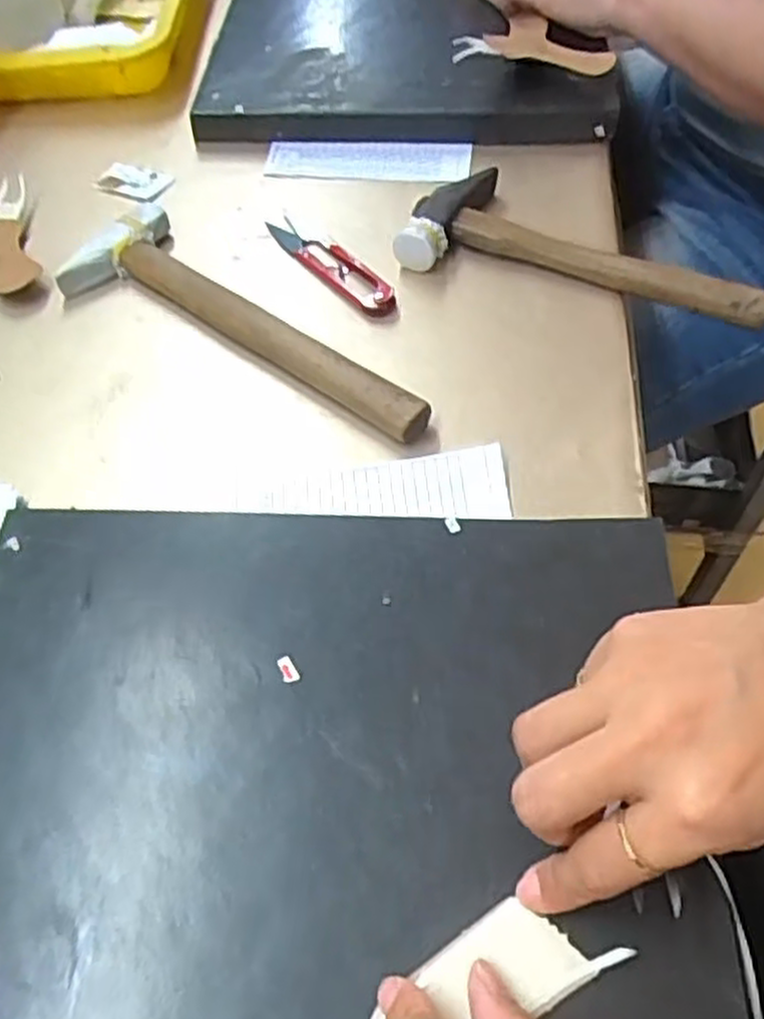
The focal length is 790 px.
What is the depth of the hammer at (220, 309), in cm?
45.4
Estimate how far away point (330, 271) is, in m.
0.492
